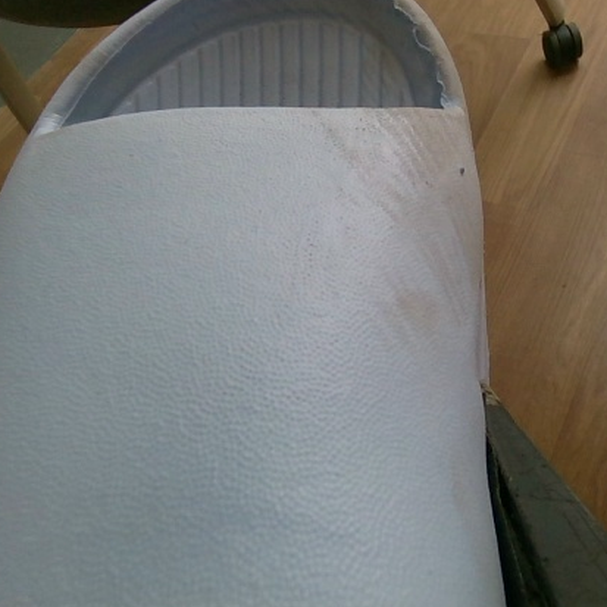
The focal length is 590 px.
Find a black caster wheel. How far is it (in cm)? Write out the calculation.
Pixel: (560, 40)
Endpoints: (554, 28), (573, 65)
Size in the image = sqrt((573 - 554)^2 + (65 - 28)^2) = 42 px
Actual size: about 5.3 cm
Depth = focal length * actual size / size in the image = 590 * 5.3 / 42 = 74.5 cm
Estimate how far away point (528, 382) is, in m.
0.573
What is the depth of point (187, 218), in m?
0.068
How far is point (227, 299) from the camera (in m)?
0.064
